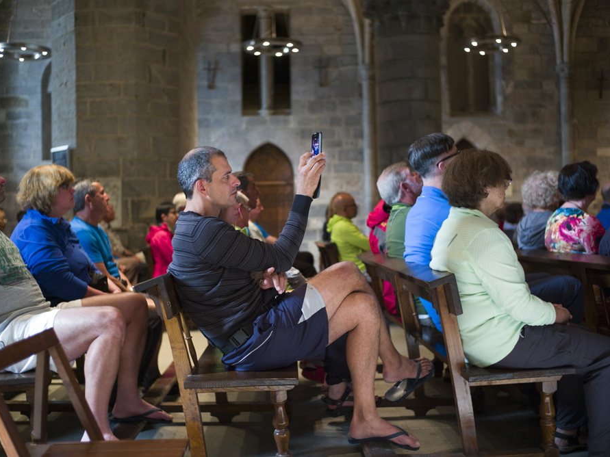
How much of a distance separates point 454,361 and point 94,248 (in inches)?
95.2

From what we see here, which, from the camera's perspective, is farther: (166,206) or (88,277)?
(166,206)

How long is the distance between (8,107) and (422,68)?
28.1 ft

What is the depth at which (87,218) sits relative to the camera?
3859mm

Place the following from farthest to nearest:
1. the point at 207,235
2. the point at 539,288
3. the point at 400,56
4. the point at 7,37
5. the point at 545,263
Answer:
the point at 7,37 > the point at 400,56 > the point at 545,263 > the point at 539,288 > the point at 207,235

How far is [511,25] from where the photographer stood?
495 inches

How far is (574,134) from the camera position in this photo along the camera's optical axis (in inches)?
495

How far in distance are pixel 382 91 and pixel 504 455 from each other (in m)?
5.36

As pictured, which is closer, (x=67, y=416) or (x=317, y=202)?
(x=67, y=416)

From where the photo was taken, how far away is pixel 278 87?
12915 mm

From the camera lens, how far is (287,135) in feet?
40.4

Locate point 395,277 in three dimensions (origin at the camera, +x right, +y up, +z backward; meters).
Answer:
(0.44, -0.24, -3.02)

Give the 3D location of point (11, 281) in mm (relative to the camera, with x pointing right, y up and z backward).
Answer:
(-1194, -216, -2520)

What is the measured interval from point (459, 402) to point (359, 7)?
1077 centimetres

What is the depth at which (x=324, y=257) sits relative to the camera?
17.5ft

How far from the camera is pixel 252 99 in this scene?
41.8ft

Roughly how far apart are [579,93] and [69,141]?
34.0ft

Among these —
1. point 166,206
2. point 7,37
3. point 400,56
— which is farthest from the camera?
point 7,37

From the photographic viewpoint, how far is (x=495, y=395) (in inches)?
133

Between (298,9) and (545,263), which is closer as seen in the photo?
(545,263)

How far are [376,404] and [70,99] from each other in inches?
191

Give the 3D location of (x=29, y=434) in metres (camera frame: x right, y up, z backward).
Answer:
(-1.30, -0.97, -2.92)

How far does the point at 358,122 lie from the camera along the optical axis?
487 inches
